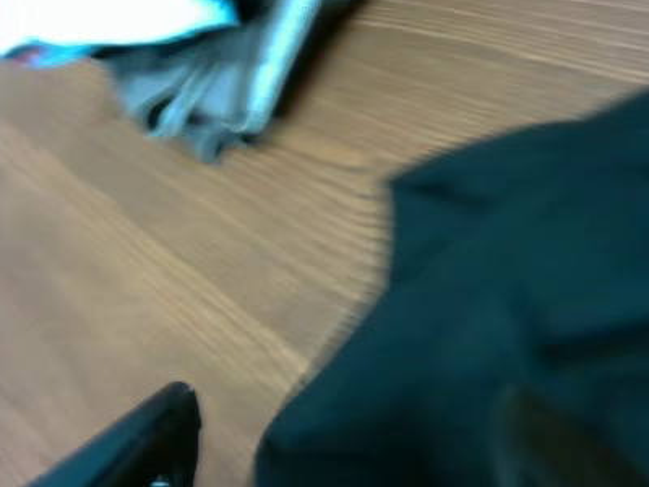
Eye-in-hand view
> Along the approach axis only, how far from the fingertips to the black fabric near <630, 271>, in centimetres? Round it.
About 14 centimetres, forward only.
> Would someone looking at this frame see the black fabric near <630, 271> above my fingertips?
Yes.
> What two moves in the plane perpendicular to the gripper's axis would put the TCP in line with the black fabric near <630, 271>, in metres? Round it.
It's 0.13 metres right and 0.05 metres down.
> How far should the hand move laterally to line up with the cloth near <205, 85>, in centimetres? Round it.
Something like 9 centimetres left.
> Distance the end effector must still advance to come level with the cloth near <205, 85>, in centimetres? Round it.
Roughly 27 centimetres.
